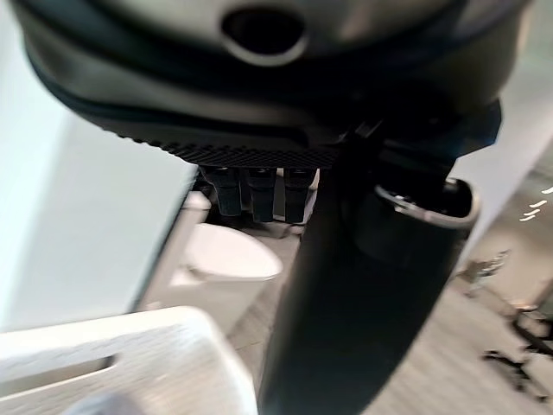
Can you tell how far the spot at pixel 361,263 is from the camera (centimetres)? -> roughly 7.0 centimetres
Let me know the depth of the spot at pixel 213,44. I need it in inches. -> roughly 1.9 inches
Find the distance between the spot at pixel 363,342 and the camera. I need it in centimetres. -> roughly 8.1 centimetres
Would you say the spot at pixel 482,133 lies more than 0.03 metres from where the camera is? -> yes
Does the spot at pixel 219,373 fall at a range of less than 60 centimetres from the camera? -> yes
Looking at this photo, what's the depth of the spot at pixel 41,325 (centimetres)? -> roughly 21.8 centimetres
